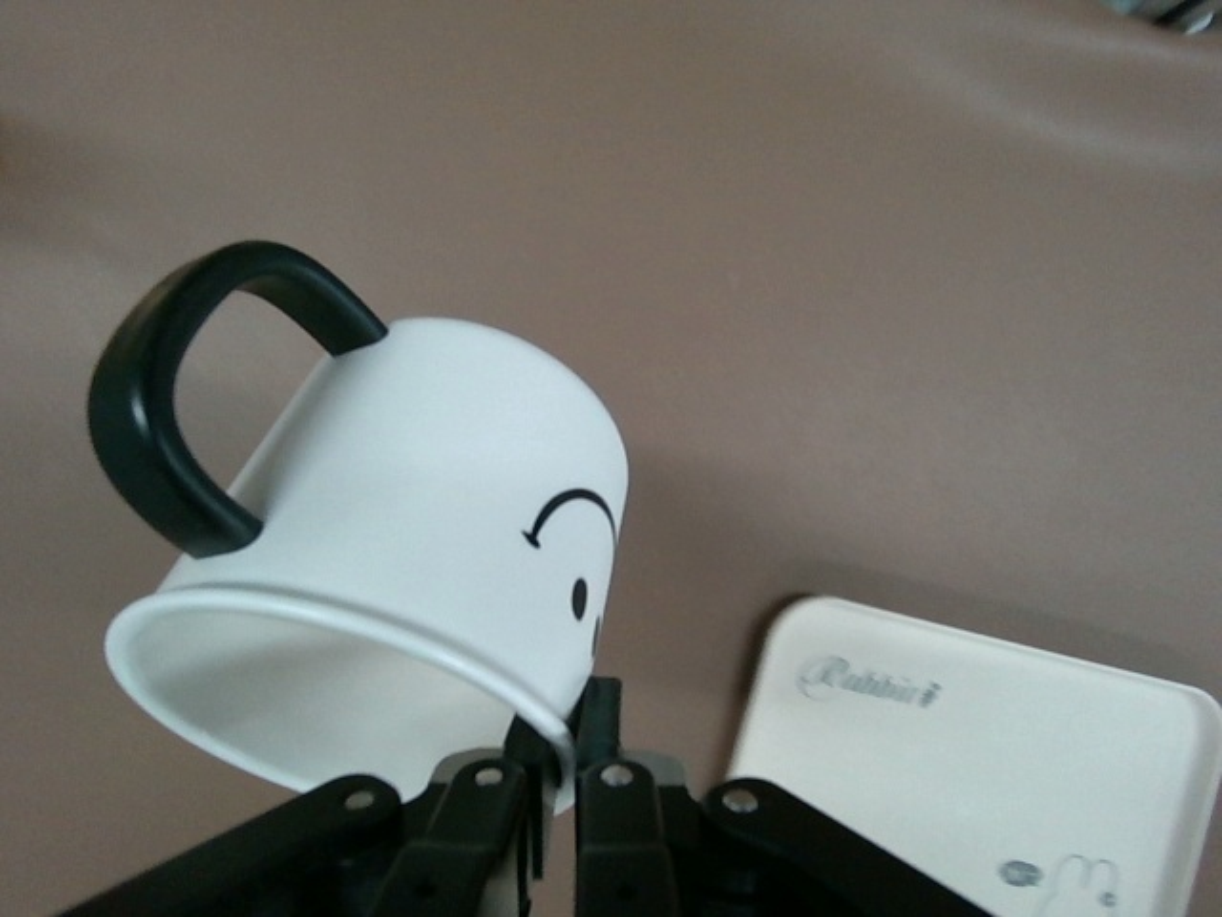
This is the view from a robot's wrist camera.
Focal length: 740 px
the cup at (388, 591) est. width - 9.9 cm
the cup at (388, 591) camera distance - 12.9 cm
